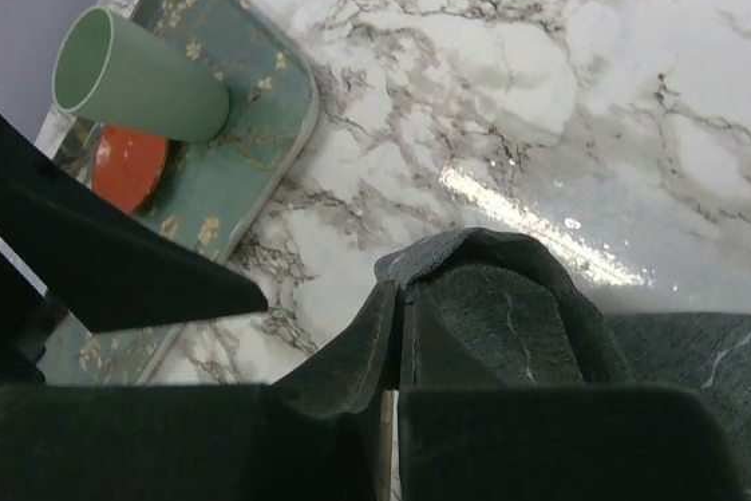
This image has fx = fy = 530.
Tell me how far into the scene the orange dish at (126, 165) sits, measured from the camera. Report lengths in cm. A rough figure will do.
48 centimeters, roughly.
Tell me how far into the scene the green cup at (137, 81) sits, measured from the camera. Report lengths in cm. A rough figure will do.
36 centimeters, roughly.
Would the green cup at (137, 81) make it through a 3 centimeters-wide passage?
no
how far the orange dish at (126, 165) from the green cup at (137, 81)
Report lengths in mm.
148 millimeters or so.
